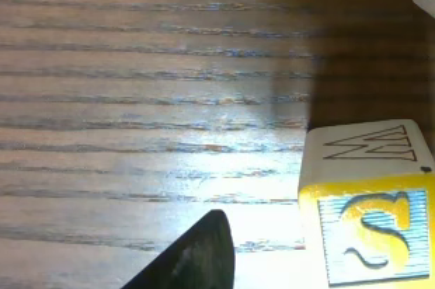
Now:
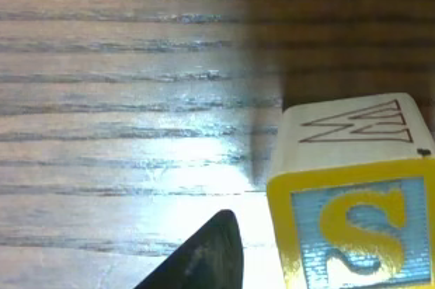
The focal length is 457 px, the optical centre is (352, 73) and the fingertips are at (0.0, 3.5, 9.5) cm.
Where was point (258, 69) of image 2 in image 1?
[288, 96]
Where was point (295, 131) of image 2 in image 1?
[319, 149]
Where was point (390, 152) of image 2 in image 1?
[398, 168]
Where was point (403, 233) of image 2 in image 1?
[408, 236]
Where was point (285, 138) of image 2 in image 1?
[311, 155]
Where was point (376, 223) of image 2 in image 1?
[386, 227]
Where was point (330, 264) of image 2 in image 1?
[347, 260]
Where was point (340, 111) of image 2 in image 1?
[356, 133]
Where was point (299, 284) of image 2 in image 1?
[322, 276]
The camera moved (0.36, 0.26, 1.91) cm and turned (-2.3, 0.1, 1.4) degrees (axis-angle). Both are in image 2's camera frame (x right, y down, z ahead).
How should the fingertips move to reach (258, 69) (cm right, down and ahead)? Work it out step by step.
Match in image 1: (288, 96)
Lens distortion: small
With the camera's turn undone = (288, 96) rotated by (2.3, -0.1, -1.4) degrees = (288, 79)
Shift in x = 288 - 258 = 30 px
Pixels from centre = 288 - 352 = -64 px
Depth = (focal length * move right - pixels from centre * move ahead) / shift = (457 * 0.36 - (-64) * 1.91) / 30 = (164.52 - (-122.24)) / 30 = 286.76 / 30 = 9.6 cm
Right of the camera = (x - centre x) * depth / focal length = (258 - 352) * 9.6 / 457 = -2.0 cm
Down from the camera = (y - centre y) * depth / focal length = (69 - 73) * 9.6 / 457 = -0.1 cm
Offset = (right, down, depth) - fingertips = (-2.0, -0.1, 9.6) - (0.0, 3.5, 9.5) = (-2.0, -3.6, 0.1) cm
Is that point where the fingertips would close? no
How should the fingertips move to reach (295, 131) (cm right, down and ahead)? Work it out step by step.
Match in image 1: (319, 149)
Lens distortion: small
With the camera's turn undone = (319, 149) rotated by (2.3, -0.1, -1.4) degrees = (320, 131)
Shift in x = 320 - 295 = 25 px
Pixels from centre = 320 - 352 = -32 px
Depth = (focal length * move right - pixels from centre * move ahead) / shift = (457 * 0.36 - (-32) * 1.91) / 25 = (164.52 - (-61.12)) / 25 = 225.64 / 25 = 9.0 cm
Right of the camera = (x - centre x) * depth / focal length = (295 - 352) * 9.0 / 457 = -1.1 cm
Down from the camera = (y - centre y) * depth / focal length = (131 - 73) * 9.0 / 457 = 1.1 cm
Offset = (right, down, depth) - fingertips = (-1.1, 1.1, 9.0) - (0.0, 3.5, 9.5) = (-1.1, -2.4, -0.5) cm
Is that point where the fingertips would close? no
